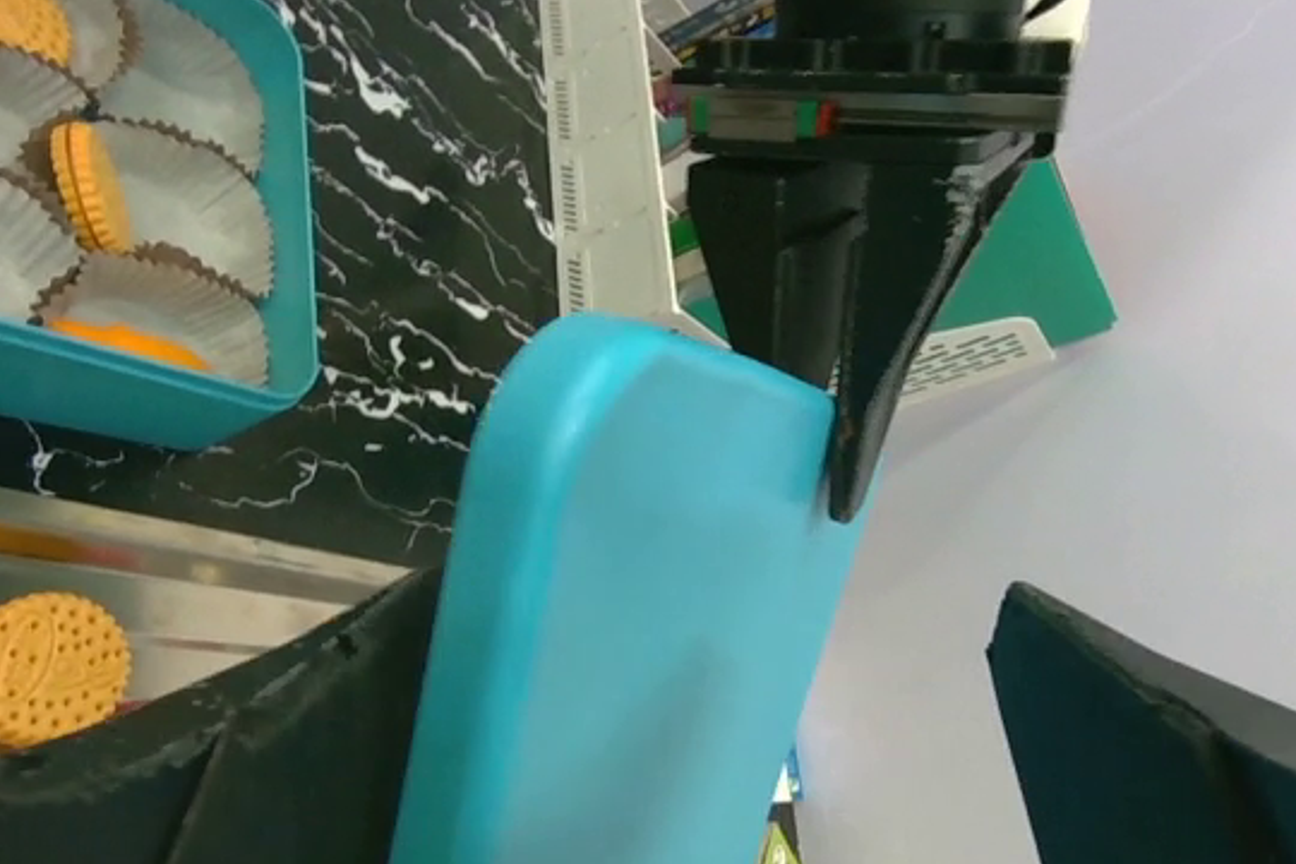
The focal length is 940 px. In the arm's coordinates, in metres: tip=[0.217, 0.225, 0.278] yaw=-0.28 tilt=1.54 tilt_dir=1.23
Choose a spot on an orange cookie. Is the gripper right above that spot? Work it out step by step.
Orange cookie: pixel (39, 663)
Where the gripper would land: (694, 610)
Error right in the image ~ 0.012 m, after correcting for the viewing angle (in raw pixels, the point is left of the landing spot)
Error up in the image ~ 0.053 m, after correcting for the viewing angle (in raw pixels, the point is below the landing spot)
Image right, in the arm's axes = (cos(yaw), sin(yaw)) = (cos(-0.28), sin(-0.28)) = (0.961, -0.276)
Image up, in the arm's axes = (-sin(yaw), cos(yaw)) = (0.276, 0.961)
Move = error right * image right + error up * image up = 0.012 * (0.961, -0.276) + 0.053 * (0.276, 0.961) = (0.026, 0.048) m
Target = tip + move = (0.217, 0.225) + (0.026, 0.048) = (0.243, 0.273) m
Length of the move = sqrt(0.026**2 + 0.048**2) = 0.055 m
Lined up (within 0.02 m)? 0.055 >= 0.02, so no
